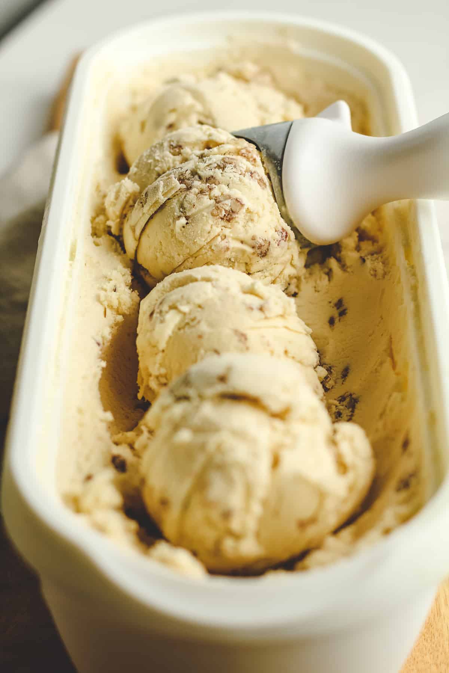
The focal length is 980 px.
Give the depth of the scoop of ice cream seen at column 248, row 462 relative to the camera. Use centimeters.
24.5
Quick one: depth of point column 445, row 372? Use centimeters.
26.9
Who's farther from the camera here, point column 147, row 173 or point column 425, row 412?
point column 147, row 173
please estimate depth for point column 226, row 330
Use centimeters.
28.6
